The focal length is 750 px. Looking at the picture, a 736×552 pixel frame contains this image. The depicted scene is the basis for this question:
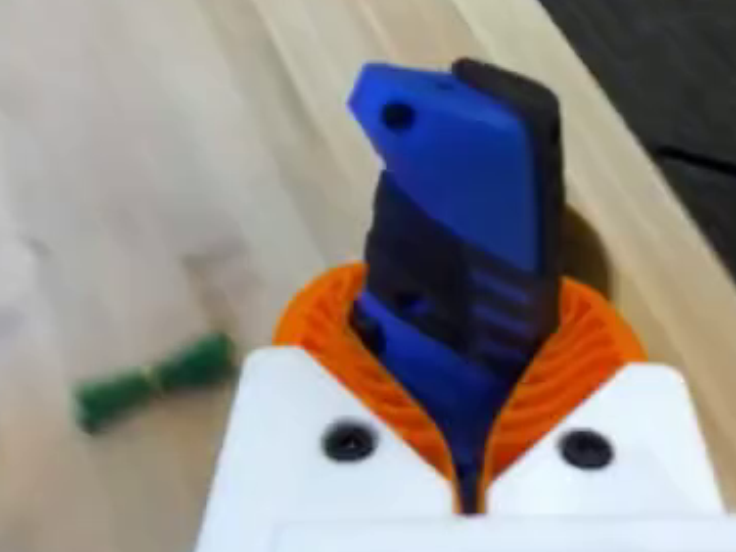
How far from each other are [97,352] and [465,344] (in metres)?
0.41

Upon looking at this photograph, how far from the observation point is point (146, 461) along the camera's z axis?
495mm

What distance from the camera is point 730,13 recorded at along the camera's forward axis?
205.0 centimetres

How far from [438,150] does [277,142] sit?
1.541 feet

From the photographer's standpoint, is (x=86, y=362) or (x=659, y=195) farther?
(x=659, y=195)

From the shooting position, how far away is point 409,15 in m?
0.69

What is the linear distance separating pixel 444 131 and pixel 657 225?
52.9cm

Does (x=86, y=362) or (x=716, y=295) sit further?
(x=716, y=295)

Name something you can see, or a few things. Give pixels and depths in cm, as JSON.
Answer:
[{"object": "screwdriver", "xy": [456, 264], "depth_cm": 16.3}]

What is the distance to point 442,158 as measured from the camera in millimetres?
155

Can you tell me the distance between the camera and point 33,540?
1.541 ft

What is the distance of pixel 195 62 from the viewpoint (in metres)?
0.63

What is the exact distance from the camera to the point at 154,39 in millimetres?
634

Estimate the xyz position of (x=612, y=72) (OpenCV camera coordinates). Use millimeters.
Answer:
(644, -537, 1893)

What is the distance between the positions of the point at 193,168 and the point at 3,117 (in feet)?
0.47

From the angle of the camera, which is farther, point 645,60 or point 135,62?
point 645,60

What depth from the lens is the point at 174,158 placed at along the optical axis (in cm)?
59.0

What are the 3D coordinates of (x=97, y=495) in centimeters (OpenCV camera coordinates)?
(-16.3, 13.3, 48.4)
